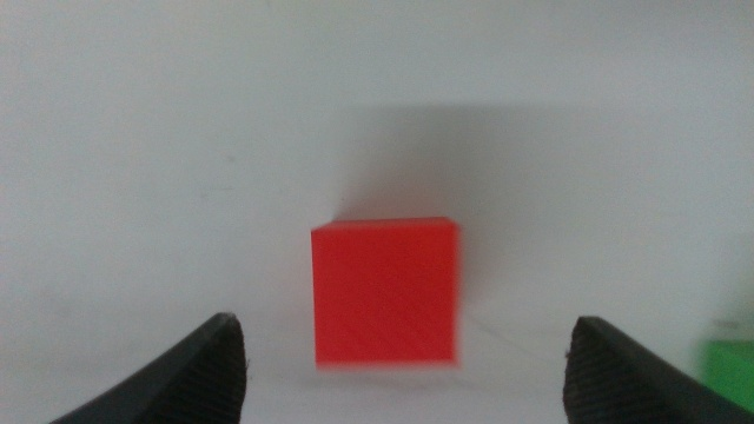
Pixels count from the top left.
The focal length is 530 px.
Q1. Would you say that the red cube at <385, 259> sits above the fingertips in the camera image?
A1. Yes.

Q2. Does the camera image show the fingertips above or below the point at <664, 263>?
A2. Below.

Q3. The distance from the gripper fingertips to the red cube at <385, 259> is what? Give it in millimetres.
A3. 64 mm.

